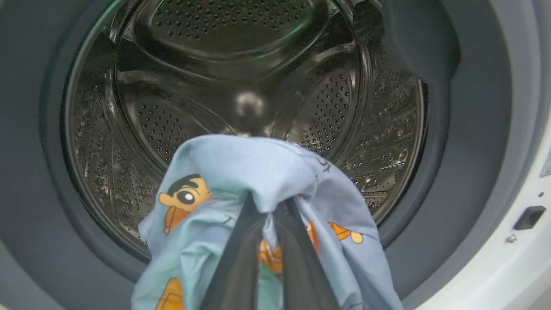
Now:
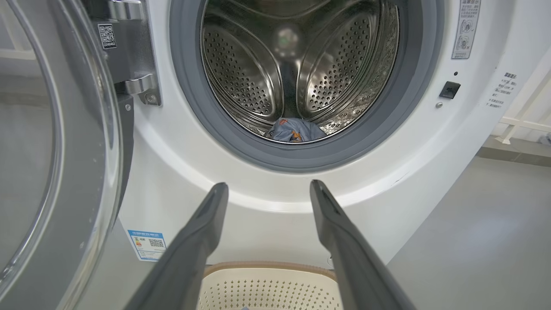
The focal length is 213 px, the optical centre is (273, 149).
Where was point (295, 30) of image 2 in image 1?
[257, 94]
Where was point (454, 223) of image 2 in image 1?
hidden
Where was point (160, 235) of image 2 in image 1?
out of view
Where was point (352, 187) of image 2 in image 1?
out of view
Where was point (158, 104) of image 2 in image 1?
out of view
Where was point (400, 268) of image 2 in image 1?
out of view
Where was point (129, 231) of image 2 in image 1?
out of view
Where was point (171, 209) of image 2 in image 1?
out of view
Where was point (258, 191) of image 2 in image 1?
out of view
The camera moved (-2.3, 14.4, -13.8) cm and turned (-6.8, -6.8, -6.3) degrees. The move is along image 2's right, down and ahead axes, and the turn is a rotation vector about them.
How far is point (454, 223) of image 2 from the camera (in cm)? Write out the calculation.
Match in image 1: hidden, so can't triangulate
Depth by eye ~ 68.5 cm
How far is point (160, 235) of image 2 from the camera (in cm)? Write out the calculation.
Match in image 1: out of view, so can't triangulate
Depth by eye ~ 39.1 cm
